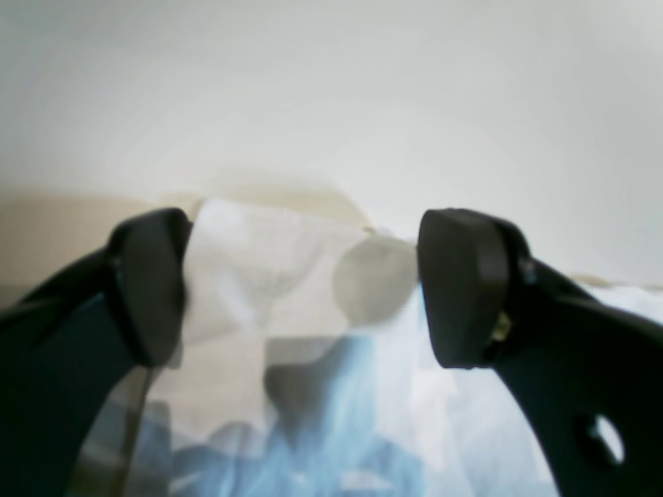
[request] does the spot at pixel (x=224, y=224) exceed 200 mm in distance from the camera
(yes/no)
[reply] no
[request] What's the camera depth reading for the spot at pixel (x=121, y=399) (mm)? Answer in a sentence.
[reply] The spot at pixel (x=121, y=399) sits about 102 mm away.
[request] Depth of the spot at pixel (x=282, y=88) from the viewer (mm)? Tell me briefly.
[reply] Somewhere near 121 mm.
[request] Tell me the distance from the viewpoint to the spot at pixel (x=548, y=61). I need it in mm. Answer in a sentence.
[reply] The depth is 142 mm.
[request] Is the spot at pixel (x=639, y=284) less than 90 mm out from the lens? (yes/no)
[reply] no
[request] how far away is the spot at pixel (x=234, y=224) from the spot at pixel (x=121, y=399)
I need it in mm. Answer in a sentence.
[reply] They're about 59 mm apart.
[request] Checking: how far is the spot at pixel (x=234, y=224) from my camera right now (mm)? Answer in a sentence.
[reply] The depth is 112 mm.
